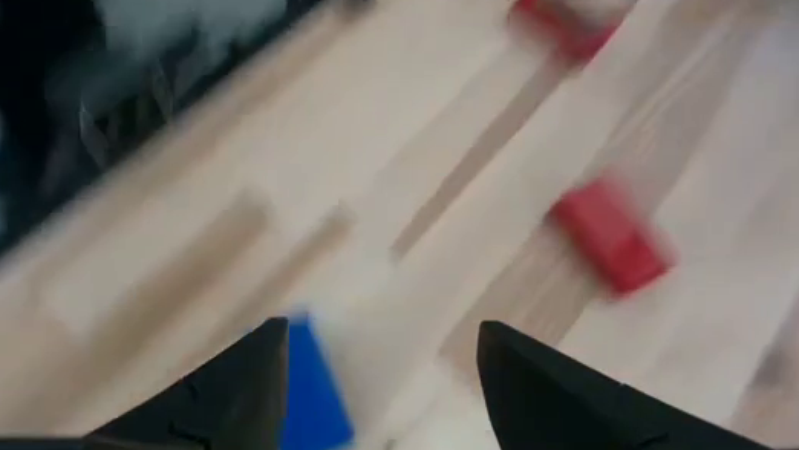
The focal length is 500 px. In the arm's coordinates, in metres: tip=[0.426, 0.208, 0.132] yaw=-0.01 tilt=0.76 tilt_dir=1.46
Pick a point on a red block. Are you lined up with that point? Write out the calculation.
Red block: at (609, 238)
Spot straight below the gripper: (334, 401)
Gap right in the picture ~ 0.151 m
Gap up in the picture ~ 0.089 m
Picture right, in the arm's axes = (cos(yaw), sin(yaw)) = (cos(-0.01), sin(-0.01)) = (1.000, -0.010)
Picture up, in the arm's axes = (-sin(yaw), cos(yaw)) = (0.010, 1.000)
Move = gap right * picture right + gap up * picture up = 0.151 * (1.000, -0.010) + 0.089 * (0.010, 1.000) = (0.152, 0.087) m
Target = tip + move = (0.426, 0.208) + (0.152, 0.087) = (0.578, 0.295) m
Distance to move = sqrt(0.152**2 + 0.087**2) = 0.175 m
Lined up (within 0.02 m)? 0.175 >= 0.02, so no
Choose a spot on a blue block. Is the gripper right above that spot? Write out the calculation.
Blue block: at (308, 394)
Spot straight below the gripper: (334, 401)
Gap right in the picture ~ -0.012 m
Gap up in the picture ~ 0.003 m
Picture right, in the arm's axes = (cos(yaw), sin(yaw)) = (cos(-0.01), sin(-0.01)) = (1.000, -0.010)
Picture up, in the arm's axes = (-sin(yaw), cos(yaw)) = (0.010, 1.000)
Move = gap right * picture right + gap up * picture up = -0.012 * (1.000, -0.010) + 0.003 * (0.010, 1.000) = (-0.012, 0.003) m
Target = tip + move = (0.426, 0.208) + (-0.012, 0.003) = (0.414, 0.211) m
Distance to move = sqrt((-0.012)**2 + 0.003**2) = 0.012 m
Lined up (within 0.02 m)? 0.012 < 0.02, so yes
